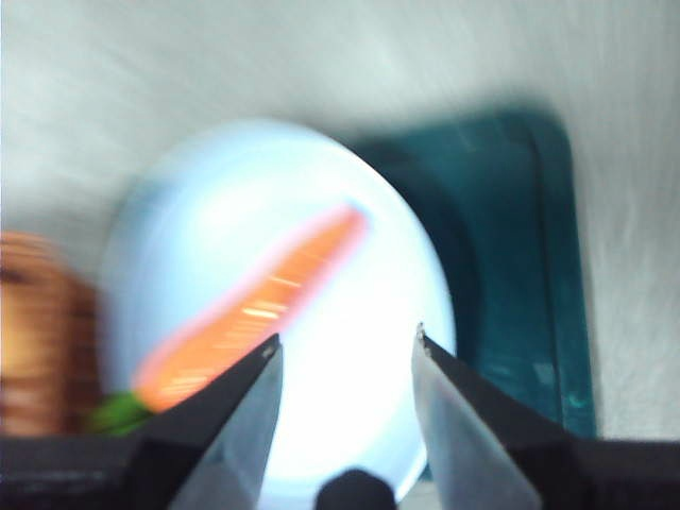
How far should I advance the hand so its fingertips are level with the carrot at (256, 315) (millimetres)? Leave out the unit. 101
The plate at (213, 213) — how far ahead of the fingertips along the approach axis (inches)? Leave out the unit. 6.0
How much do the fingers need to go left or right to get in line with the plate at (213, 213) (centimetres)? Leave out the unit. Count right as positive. -7.6
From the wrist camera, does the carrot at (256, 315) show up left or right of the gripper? left
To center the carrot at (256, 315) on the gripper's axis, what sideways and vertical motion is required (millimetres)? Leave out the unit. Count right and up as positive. -45, -39
